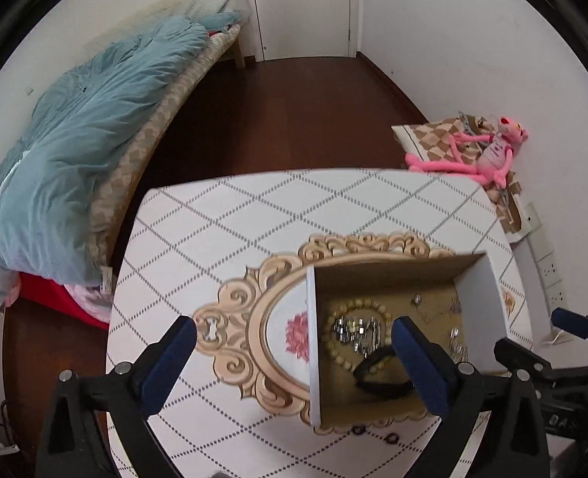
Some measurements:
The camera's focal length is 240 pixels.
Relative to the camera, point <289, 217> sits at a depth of 28 cm.
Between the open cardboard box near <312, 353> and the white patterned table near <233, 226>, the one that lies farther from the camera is the white patterned table.
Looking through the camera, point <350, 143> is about 102 cm away.
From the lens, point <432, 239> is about 26 cm away.
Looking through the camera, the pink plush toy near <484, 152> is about 54 cm away.
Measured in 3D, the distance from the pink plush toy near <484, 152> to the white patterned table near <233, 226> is 77 cm.
